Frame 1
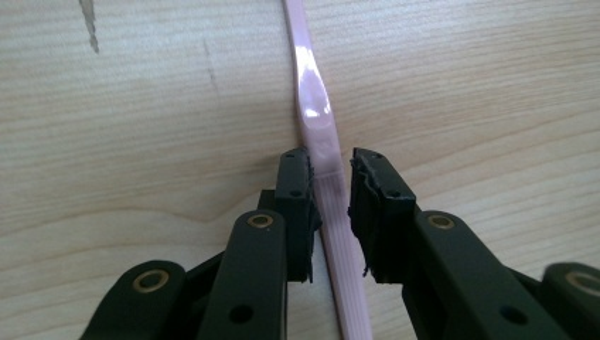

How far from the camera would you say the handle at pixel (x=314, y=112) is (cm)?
It's roughly 11.1 cm from the lens.
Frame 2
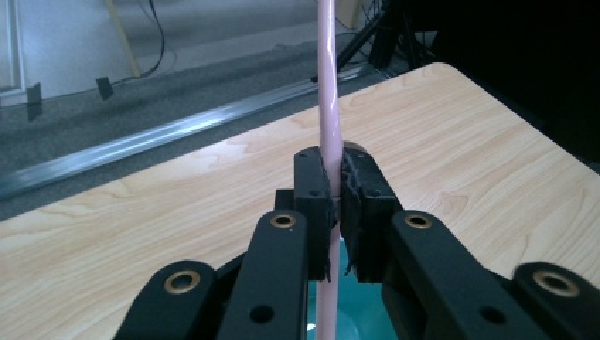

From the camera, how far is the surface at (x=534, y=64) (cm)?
Estimated at 103.8 cm.
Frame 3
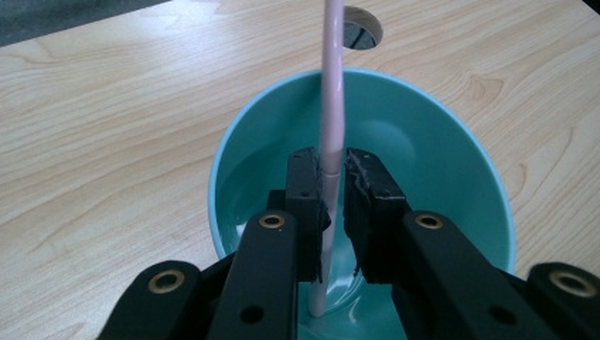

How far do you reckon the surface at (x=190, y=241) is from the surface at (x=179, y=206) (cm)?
2.2 cm
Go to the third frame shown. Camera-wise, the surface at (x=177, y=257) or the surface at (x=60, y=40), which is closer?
The surface at (x=177, y=257) is closer to the camera.
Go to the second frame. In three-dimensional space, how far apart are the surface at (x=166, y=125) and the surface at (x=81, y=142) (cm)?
Estimated: 30.7 cm.
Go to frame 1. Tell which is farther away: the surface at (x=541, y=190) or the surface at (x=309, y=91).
The surface at (x=541, y=190), by depth.
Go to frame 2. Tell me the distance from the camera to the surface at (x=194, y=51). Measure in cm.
That's 153.3 cm.
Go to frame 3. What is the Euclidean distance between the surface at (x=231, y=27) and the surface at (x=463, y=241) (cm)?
23.3 cm or so.
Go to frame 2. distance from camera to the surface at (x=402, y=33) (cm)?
About 143.6 cm.
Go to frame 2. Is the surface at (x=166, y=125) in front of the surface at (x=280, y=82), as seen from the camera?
Yep
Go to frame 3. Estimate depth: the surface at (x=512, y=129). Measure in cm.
Maybe 23.8 cm.
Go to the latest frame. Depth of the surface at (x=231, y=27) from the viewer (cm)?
Somewhere near 23.9 cm.
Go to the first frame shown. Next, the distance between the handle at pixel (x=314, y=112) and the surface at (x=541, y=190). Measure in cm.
Close to 10.8 cm.
